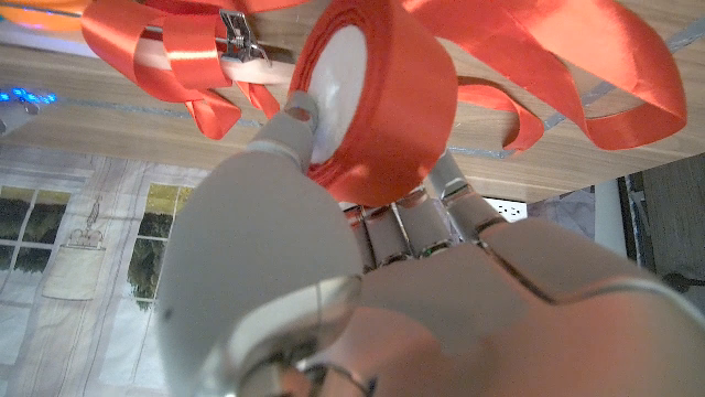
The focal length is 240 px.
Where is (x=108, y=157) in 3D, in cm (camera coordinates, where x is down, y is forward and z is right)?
(-11.1, 62.0, -60.3)

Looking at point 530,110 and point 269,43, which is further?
point 530,110

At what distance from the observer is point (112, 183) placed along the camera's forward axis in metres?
0.619

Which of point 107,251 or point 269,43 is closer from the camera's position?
point 269,43

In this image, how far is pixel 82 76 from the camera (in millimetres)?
317

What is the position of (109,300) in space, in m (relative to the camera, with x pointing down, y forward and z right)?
(0.201, 0.562, -0.545)

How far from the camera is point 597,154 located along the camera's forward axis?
0.352 m

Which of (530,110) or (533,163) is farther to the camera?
(533,163)

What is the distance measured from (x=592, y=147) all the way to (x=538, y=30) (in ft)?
0.808

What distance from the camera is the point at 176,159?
576mm

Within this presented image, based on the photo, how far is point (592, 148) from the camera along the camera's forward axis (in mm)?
338

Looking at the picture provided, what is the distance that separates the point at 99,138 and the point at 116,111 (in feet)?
0.605

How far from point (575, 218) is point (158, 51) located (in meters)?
0.870

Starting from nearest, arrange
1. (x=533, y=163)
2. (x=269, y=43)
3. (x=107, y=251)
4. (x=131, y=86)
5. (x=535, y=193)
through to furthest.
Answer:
(x=269, y=43) < (x=131, y=86) < (x=533, y=163) < (x=535, y=193) < (x=107, y=251)

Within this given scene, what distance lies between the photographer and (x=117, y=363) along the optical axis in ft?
1.759

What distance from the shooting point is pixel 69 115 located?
428 millimetres

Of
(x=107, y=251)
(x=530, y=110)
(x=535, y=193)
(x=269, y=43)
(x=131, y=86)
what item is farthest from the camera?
(x=107, y=251)

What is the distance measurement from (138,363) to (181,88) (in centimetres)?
58.2

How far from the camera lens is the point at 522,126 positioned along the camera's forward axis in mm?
290

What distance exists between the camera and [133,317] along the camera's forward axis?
556 millimetres

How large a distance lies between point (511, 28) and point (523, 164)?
10.89 inches

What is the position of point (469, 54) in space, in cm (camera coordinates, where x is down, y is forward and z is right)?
(-12.2, 21.6, 10.8)

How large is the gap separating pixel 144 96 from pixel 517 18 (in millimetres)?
439
